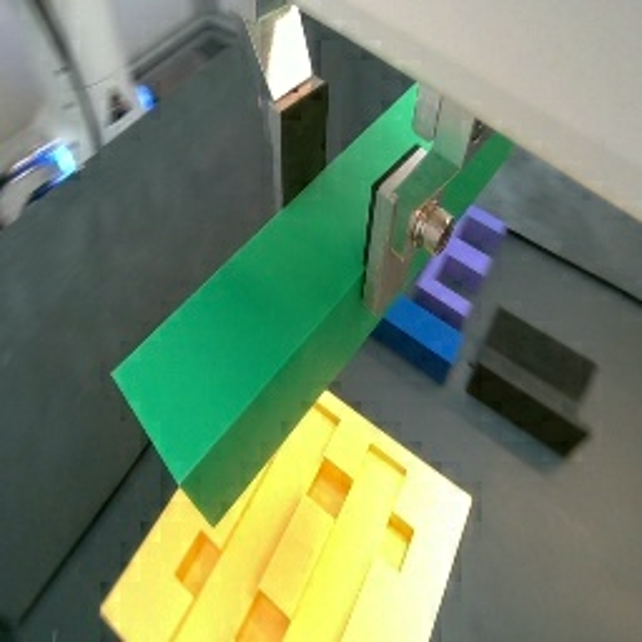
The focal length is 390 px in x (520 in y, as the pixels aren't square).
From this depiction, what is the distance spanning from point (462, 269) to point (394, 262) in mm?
434

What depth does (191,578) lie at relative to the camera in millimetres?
344

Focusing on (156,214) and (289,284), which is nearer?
(289,284)

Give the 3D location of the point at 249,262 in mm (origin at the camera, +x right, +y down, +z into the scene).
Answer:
(-23, -17, 145)

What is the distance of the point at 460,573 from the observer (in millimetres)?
377

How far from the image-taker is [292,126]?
0.146 metres

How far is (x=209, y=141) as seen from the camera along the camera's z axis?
485mm

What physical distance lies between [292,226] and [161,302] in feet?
1.079

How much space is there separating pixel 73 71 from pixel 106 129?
0.062m

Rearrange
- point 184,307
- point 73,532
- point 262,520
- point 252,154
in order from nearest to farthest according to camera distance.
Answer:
1. point 184,307
2. point 262,520
3. point 73,532
4. point 252,154

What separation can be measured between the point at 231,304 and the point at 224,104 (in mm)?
429

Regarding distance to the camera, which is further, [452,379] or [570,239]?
[570,239]

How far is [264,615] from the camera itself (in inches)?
13.14

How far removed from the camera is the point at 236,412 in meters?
0.119

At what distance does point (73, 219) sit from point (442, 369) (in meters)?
0.412

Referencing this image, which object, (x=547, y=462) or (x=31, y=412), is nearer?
(x=31, y=412)

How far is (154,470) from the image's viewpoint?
16.49 inches

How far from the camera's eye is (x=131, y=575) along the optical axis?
32.3 cm

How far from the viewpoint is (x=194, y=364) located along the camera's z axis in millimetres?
125

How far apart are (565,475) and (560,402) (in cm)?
6.6

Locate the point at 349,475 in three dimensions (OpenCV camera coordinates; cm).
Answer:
(3.4, 10.6, 36.6)

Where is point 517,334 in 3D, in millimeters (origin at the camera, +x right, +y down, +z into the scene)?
(248, 10, 474)

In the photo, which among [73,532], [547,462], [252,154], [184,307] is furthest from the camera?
[252,154]
